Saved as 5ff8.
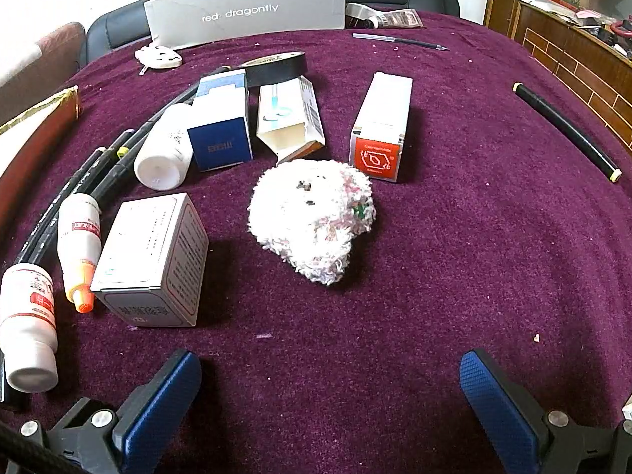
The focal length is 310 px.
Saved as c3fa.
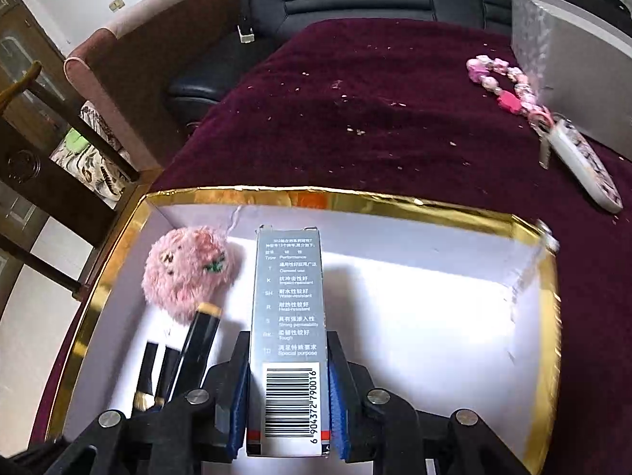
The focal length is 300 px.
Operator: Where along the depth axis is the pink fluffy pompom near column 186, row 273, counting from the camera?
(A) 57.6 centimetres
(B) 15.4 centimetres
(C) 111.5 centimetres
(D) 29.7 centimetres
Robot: (B)
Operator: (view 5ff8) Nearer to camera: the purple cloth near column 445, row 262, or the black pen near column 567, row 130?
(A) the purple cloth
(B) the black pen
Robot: (A)
